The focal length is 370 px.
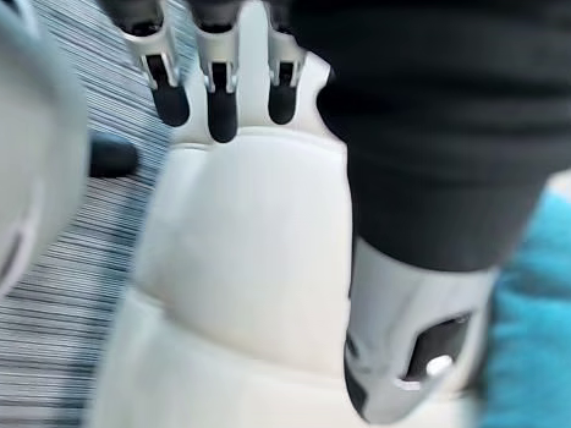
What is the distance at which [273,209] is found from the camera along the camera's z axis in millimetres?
289

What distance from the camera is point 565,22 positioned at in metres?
0.048

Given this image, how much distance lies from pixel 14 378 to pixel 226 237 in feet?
1.411

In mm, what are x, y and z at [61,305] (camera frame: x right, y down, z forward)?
(-325, 132, 529)

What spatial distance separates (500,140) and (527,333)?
1.267ft

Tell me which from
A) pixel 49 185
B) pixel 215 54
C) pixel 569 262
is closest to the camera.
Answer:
pixel 215 54

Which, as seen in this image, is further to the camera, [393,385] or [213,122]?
[213,122]

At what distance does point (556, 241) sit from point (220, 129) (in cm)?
34.2

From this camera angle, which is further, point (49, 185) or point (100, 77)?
point (100, 77)

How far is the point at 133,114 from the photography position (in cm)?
57.7

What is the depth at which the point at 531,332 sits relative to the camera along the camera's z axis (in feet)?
1.197

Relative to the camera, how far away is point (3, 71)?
0.137 meters

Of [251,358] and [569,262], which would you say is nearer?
[251,358]

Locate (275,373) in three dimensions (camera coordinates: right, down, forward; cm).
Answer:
(-0.7, 11.4, 27.4)

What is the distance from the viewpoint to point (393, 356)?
7.9cm

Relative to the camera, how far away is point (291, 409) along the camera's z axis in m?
0.272

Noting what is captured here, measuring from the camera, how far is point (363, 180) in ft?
0.222

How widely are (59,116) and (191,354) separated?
20.4 centimetres

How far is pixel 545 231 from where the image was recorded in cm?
36.4

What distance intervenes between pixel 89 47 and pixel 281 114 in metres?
0.505

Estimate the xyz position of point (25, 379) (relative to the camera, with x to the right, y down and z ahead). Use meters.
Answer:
(-0.361, 0.229, 0.507)

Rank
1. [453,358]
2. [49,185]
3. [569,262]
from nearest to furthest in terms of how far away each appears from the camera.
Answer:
[453,358]
[49,185]
[569,262]

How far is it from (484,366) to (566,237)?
147 mm
